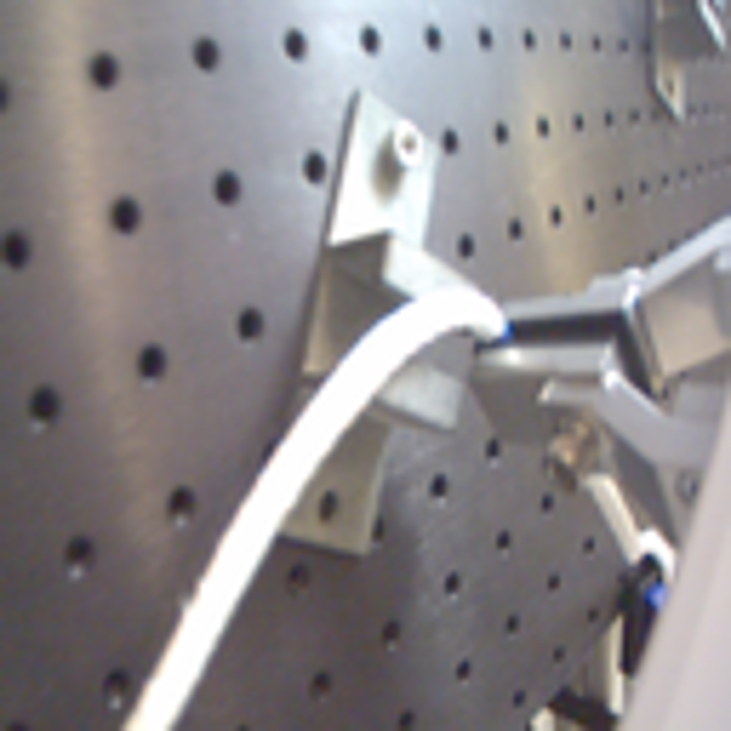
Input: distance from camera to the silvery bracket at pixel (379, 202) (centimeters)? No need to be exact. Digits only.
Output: 15
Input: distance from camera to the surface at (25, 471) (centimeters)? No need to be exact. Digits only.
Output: 11
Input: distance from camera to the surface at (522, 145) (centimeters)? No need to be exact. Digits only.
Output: 20
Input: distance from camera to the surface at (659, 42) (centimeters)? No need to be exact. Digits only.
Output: 26
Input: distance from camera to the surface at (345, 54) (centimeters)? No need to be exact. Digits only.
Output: 15
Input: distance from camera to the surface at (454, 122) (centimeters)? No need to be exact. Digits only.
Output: 18
